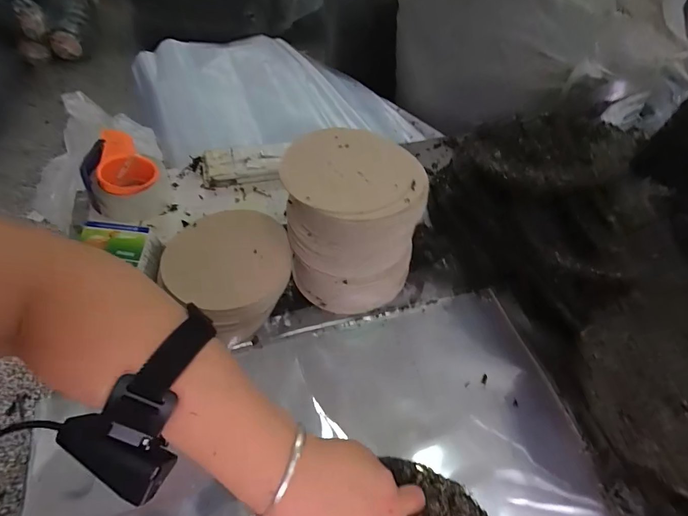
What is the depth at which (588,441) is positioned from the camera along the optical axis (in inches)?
17.24

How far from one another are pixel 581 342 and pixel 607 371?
34mm

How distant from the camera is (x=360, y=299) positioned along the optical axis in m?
0.518

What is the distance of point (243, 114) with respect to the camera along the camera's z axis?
41.24 inches

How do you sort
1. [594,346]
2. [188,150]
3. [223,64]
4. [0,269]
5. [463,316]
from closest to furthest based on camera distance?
[0,269] → [594,346] → [463,316] → [223,64] → [188,150]

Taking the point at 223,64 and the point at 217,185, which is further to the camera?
the point at 223,64

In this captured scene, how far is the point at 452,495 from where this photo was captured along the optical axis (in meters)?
0.327

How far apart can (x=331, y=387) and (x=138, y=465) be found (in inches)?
10.65

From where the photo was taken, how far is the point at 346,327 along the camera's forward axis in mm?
522

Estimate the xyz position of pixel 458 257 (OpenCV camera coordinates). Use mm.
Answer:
(176, -1, 603)

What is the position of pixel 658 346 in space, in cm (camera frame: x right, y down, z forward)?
(31.9, 9.0, 39.0)

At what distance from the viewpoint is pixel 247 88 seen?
1.021m

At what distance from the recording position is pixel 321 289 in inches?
20.21

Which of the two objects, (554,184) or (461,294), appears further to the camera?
(461,294)

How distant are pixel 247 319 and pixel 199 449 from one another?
9.58 inches

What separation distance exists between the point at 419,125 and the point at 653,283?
0.594 m

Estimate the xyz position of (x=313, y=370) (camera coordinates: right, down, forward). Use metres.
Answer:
(-0.038, 0.141, 0.501)

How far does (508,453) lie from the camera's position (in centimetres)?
44.9

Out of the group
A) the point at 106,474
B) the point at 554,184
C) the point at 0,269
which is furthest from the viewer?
the point at 554,184

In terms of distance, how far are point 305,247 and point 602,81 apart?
1.988 ft

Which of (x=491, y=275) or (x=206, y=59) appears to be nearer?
(x=491, y=275)

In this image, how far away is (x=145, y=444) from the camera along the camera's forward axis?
0.259m

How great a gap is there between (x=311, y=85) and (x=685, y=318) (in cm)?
84.4
